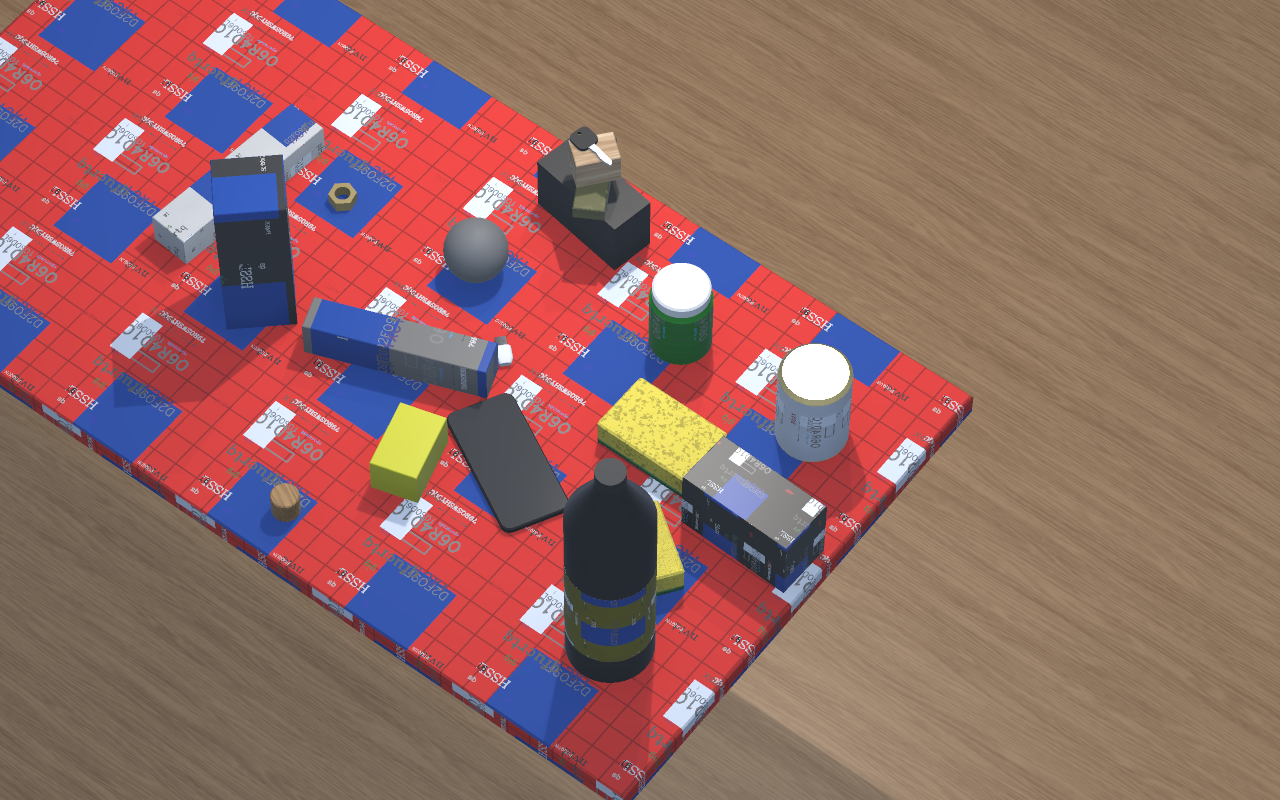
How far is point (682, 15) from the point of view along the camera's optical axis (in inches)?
227.88

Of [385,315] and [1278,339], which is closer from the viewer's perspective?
[385,315]

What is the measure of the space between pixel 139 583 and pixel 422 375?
2.442 ft

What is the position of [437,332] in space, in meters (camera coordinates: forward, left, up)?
(4.708, 0.203, 0.068)

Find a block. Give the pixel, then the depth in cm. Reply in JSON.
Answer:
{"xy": [596, 235], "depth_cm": 479.0}

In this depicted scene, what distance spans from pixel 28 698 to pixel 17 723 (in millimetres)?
34

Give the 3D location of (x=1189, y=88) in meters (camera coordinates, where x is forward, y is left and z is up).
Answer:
(5.732, -0.669, 0.379)

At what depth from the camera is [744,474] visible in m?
4.576

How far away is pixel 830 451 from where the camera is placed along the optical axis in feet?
15.318

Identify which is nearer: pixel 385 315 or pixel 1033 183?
pixel 385 315

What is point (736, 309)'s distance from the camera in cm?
478.3

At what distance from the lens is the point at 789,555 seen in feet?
14.918

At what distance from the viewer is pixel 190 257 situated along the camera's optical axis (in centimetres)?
480.5

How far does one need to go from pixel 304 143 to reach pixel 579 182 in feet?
0.998

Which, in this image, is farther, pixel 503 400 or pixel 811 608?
pixel 811 608

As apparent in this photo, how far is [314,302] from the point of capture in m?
4.727

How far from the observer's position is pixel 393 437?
4.640 m

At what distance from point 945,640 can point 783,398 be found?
0.768m
